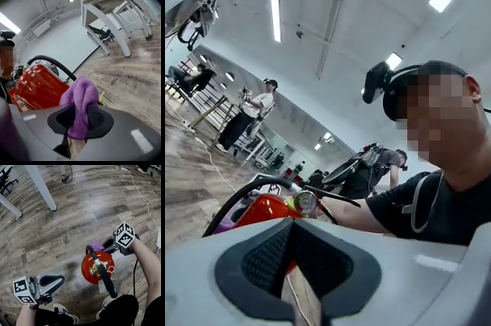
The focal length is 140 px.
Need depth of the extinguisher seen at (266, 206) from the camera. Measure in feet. 0.6
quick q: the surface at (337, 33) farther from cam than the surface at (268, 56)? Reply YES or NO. NO
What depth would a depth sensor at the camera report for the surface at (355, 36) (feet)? 7.4
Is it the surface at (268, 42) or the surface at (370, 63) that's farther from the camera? surface at (268, 42)
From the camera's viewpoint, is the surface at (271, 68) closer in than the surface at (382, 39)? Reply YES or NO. NO
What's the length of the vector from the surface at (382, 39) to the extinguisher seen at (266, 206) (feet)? 10.6
